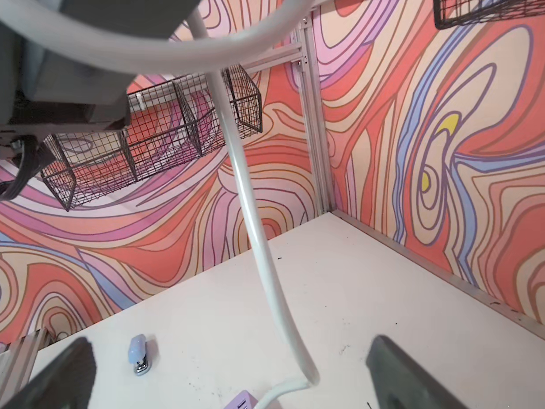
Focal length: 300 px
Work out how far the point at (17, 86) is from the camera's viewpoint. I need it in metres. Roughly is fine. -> Depth: 0.10 metres.
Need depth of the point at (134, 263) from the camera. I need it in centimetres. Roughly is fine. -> Roughly 65 centimetres.
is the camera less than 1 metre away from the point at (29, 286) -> yep
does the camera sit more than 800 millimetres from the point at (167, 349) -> nope
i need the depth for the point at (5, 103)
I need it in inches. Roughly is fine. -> About 4 inches from the camera.
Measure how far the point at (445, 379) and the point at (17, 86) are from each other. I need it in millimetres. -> 493 millimetres
